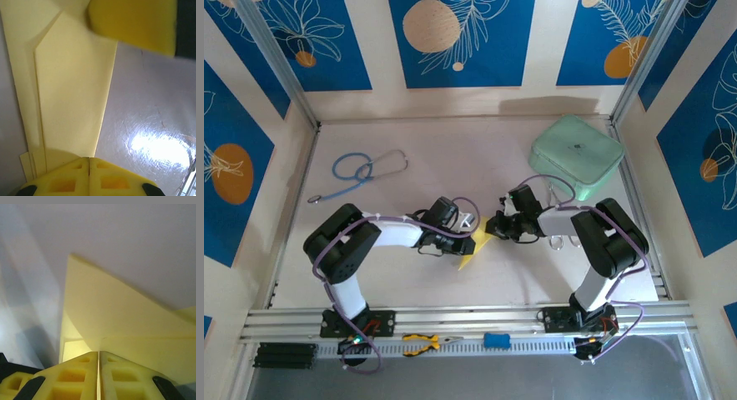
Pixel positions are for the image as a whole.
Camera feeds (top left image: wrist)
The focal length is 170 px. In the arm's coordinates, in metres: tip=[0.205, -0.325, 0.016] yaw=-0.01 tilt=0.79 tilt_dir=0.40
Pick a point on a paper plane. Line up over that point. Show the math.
Paper plane: at (73, 95)
Going straight down, the gripper lands at: (86, 165)
Offset right in the picture: about -0.008 m
Offset up in the picture: about 0.040 m
Picture right, in the arm's axes = (cos(yaw), sin(yaw)) = (cos(-0.01), sin(-0.01)) = (1.000, -0.010)
Picture up, in the arm's axes = (-sin(yaw), cos(yaw)) = (0.010, 1.000)
Move = offset right * picture right + offset up * picture up = -0.008 * (1.000, -0.010) + 0.040 * (0.010, 1.000) = (-0.008, 0.040) m
Goal = tip + move = (0.205, -0.325) + (-0.008, 0.040) = (0.197, -0.285) m
Distance to move = sqrt((-0.008)^2 + 0.040^2) = 0.041 m
Lined up to begin with (within 0.02 m)? 0.041 >= 0.02, so no
